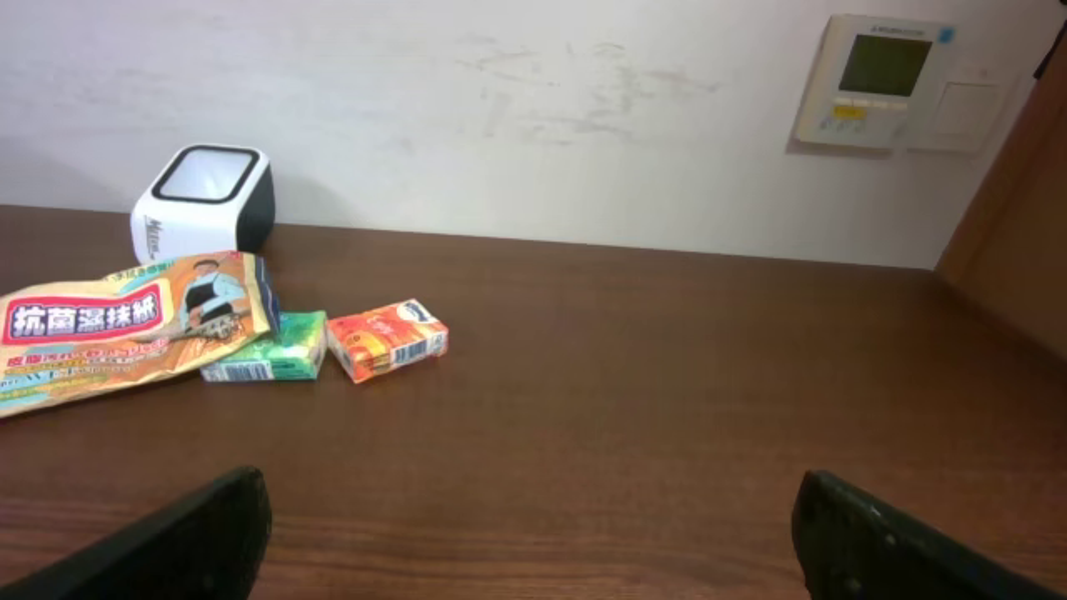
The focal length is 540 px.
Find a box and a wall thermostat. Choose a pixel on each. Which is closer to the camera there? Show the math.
Box: pixel (384, 339), depth ≈ 38.7 cm
Wall thermostat: pixel (884, 55), depth ≈ 57.5 cm
Compare the depths: 38.7 < 57.5
Closer to the camera: box
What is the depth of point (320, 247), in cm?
57.1
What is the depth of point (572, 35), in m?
0.545
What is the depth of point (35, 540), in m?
0.255
